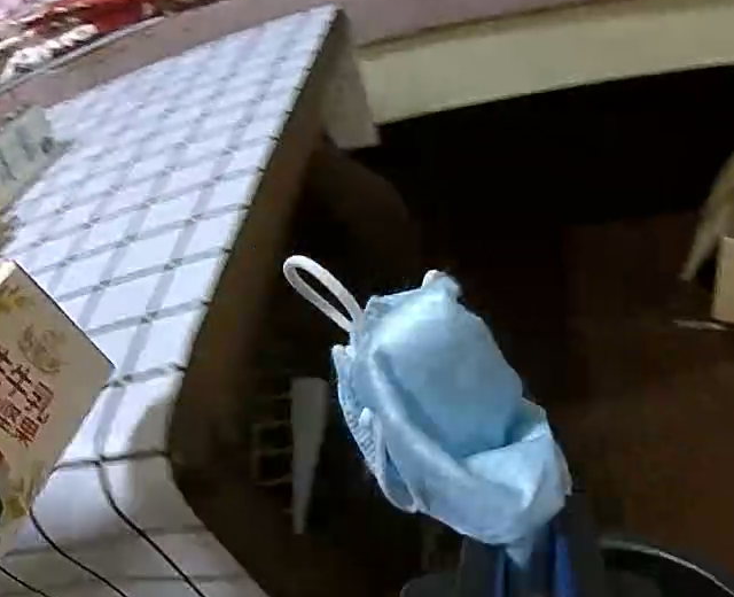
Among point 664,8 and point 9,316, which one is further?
point 664,8

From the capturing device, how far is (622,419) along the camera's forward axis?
0.706 m

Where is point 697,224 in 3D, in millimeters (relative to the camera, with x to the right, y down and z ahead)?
(456, -108, 902)

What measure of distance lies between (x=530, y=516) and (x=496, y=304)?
2.668 feet

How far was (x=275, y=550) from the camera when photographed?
297mm

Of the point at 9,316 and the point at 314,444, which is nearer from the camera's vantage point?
the point at 9,316

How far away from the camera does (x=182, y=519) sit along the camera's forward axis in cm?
25.3

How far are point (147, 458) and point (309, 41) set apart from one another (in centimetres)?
41.6

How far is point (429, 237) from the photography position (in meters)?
1.043

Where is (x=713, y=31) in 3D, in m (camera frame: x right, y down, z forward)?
(0.380, -0.313, 0.694)

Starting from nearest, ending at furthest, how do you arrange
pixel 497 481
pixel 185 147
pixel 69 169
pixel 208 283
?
1. pixel 497 481
2. pixel 208 283
3. pixel 185 147
4. pixel 69 169

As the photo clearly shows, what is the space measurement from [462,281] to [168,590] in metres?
0.704

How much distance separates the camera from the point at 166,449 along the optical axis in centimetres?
24.2

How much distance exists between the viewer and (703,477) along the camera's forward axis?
2.041 feet

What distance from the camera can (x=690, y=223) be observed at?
0.907 metres

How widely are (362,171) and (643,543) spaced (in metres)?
0.497

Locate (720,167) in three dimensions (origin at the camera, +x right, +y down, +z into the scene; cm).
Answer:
(53.5, -21.0, 97.5)

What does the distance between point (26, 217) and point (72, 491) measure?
298 millimetres

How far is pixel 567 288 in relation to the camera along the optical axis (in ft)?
2.892

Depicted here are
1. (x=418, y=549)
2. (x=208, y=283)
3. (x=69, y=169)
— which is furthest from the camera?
(x=418, y=549)

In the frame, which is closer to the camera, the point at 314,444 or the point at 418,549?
the point at 418,549

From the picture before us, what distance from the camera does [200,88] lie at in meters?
0.556

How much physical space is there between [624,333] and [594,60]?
1.064 ft
